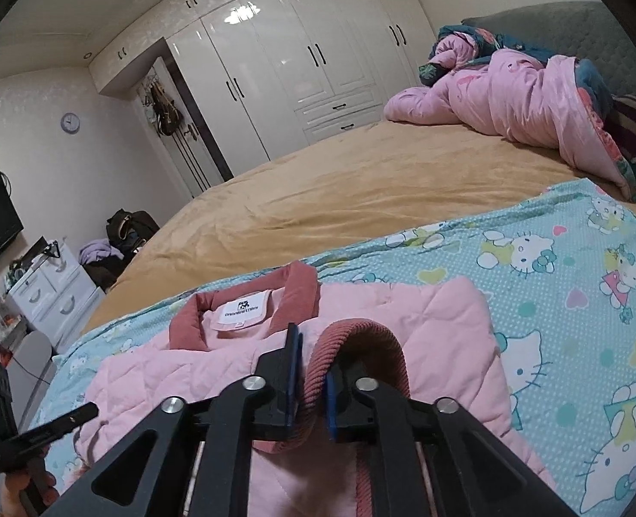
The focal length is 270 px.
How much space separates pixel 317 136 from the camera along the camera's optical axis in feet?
7.360

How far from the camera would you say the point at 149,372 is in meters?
0.231

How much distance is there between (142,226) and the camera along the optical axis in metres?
1.837

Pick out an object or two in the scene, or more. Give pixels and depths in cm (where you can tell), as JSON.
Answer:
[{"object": "blanket", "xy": [569, 264]}, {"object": "jacket", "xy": [432, 310], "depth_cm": 19.9}, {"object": "bunched pink quilt", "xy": [504, 91], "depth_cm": 45.5}, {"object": "red ribbed cuff", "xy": [363, 341]}]

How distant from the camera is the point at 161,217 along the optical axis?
100.84 inches

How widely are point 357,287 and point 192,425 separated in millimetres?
255

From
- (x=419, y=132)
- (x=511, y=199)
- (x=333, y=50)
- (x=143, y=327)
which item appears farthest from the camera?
(x=333, y=50)

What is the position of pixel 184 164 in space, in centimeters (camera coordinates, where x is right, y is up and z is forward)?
(-156.9, 113.4, 271.0)

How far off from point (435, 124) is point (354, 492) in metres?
1.229

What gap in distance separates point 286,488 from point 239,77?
2587 millimetres

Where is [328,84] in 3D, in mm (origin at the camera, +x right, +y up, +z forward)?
(107, 1544, 1971)

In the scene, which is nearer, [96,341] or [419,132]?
[96,341]

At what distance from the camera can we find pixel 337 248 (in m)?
0.427

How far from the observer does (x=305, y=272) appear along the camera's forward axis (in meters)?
0.344

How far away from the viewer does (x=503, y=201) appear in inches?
14.48

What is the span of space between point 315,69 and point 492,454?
2.516 m

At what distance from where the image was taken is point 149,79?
6.538ft

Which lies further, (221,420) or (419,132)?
(419,132)
